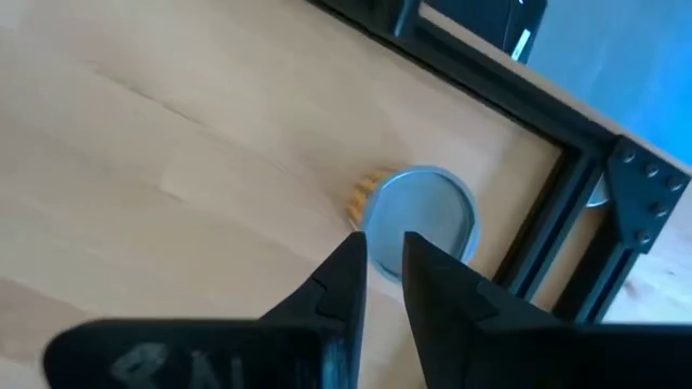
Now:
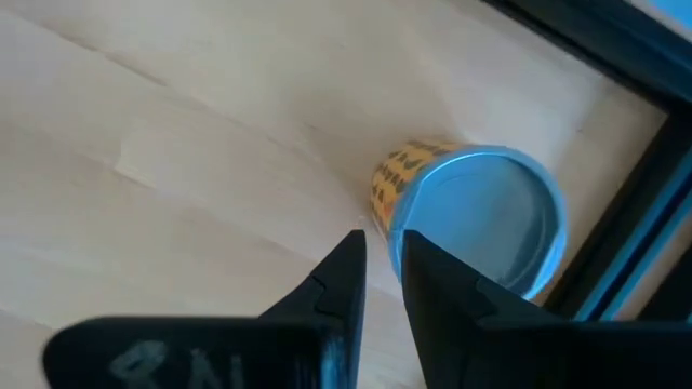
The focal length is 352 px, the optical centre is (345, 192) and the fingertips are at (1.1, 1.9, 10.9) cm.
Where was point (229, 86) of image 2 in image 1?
[249, 127]
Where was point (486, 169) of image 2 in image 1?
[425, 182]
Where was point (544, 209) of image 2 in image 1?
[466, 210]
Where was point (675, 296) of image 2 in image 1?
[579, 285]
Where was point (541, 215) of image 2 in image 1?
[463, 214]
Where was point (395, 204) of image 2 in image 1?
[364, 207]
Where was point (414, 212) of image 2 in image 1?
[378, 211]
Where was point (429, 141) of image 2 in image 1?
[391, 166]
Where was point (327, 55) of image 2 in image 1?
[318, 106]
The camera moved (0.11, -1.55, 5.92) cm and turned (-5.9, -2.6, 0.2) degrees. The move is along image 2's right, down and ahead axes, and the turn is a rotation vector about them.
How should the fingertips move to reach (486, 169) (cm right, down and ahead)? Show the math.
Same point in image 1: (425, 182)
Lens distortion: small
Corrected for the turn = (425, 182) rotated by (5.9, 2.6, -0.2) degrees = (443, 145)
Disparity in x = 443 − 486 = -43 px
Pixels from centre = 443 − 345 = 98 px
Depth = (focal length × move right − pixels from centre × move ahead) ÷ disparity = (352 × 0.11 − 98 × 5.92) ÷ (-43) = (38.72 − 580.16) ÷ (-43) = -541.44 ÷ (-43) = 12.6 cm
Right of the camera = (x − centre x) × depth ÷ focal length = (486 − 345) × 12.6 ÷ 352 = 5.0 cm
Down from the camera = (y − centre y) × depth ÷ focal length = (169 − 192) × 12.6 ÷ 352 = -0.8 cm
From the fingertips = (right, down, depth) − fingertips = (5.0, -0.8, 12.6) − (1.1, 1.9, 10.9) = (3.9, -2.7, 1.7) cm
Is that point where the fingertips would close? no
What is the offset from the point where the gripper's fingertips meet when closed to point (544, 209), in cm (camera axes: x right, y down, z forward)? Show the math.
Same point in image 1: (466, 210)
Lens distortion: small
Corrected for the turn = (466, 210) rotated by (5.9, 2.6, -0.2) degrees = (484, 173)
Disparity in x = 484 − 544 = -60 px
Pixels from centre = 484 − 345 = 139 px
Depth = (focal length × move right − pixels from centre × move ahead) ÷ disparity = (352 × 0.11 − 139 × 5.92) ÷ (-60) = (38.72 − 822.88) ÷ (-60) = -784.16 ÷ (-60) = 13.1 cm
Right of the camera = (x − centre x) × depth ÷ focal length = (544 − 345) × 13.1 ÷ 352 = 7.4 cm
Down from the camera = (y − centre y) × depth ÷ focal length = (209 − 192) × 13.1 ÷ 352 = 0.6 cm
From the fingertips = (right, down, depth) − fingertips = (7.4, 0.6, 13.1) − (1.1, 1.9, 10.9) = (6.3, -1.3, 2.2) cm
Is that point where the fingertips would close? no
